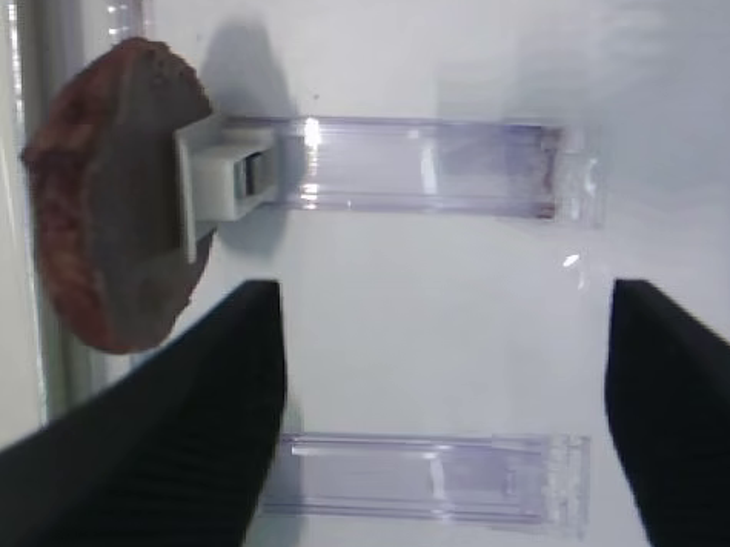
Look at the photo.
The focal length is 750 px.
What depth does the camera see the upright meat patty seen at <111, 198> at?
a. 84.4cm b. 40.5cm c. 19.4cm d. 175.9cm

c

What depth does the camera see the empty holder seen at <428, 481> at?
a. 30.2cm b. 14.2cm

a

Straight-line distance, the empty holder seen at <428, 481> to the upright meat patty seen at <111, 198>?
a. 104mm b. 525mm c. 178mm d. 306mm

c

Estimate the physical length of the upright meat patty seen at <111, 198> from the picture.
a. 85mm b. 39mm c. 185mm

a

